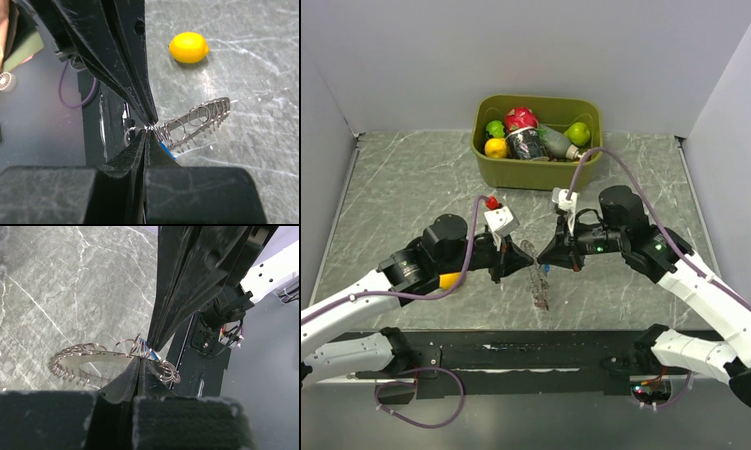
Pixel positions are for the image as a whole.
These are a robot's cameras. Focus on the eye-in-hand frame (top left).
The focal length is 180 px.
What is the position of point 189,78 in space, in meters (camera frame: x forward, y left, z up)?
(0.434, -0.087, 0.078)

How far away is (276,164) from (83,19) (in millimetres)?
392

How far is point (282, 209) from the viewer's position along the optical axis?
0.32 meters

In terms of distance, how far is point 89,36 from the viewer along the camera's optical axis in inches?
4.09

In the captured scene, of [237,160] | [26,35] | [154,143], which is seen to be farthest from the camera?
[26,35]

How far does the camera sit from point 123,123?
442 millimetres

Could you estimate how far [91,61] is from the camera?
0.484 ft

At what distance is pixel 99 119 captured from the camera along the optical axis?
1.504 ft

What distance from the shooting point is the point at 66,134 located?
472 mm

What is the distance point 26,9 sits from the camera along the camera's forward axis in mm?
632

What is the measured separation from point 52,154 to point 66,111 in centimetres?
11.7

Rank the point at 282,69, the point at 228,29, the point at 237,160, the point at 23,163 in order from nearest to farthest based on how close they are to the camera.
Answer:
the point at 237,160
the point at 282,69
the point at 228,29
the point at 23,163

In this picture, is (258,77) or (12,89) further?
(12,89)

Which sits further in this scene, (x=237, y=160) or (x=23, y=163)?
(x=23, y=163)

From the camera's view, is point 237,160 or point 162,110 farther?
point 162,110

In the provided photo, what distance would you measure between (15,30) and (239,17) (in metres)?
0.68

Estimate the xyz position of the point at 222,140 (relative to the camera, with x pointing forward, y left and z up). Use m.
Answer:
(0.376, -0.143, -0.062)

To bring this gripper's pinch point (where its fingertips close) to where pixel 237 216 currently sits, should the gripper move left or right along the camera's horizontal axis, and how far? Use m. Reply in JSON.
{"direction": "right", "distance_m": 0.019}

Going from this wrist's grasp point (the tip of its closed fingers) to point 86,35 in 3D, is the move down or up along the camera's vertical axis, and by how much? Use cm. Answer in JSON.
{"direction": "up", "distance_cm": 6.1}

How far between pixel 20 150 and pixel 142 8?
1.809ft

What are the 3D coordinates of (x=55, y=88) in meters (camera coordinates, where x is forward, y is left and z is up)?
(0.526, 0.281, 0.066)

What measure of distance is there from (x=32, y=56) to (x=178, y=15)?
1.561 ft

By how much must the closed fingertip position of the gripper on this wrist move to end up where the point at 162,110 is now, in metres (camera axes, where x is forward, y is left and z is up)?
(0.279, -0.028, 0.019)

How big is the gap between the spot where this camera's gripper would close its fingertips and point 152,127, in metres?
0.01

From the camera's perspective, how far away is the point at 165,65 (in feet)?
1.51

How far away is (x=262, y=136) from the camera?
359mm

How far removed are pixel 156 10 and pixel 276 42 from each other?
12.57 inches
